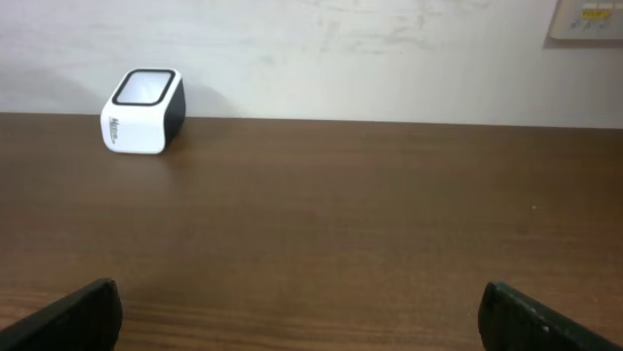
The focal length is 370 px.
When the surface at <140, 246> and the surface at <397, 114> are compared by camera distance, the farther is the surface at <397, 114>.
Looking at the surface at <242, 208> and the surface at <64, 159>, the camera sits closer to the surface at <242, 208>.
The z-distance from the camera to the surface at <184, 62> is 0.586 m.
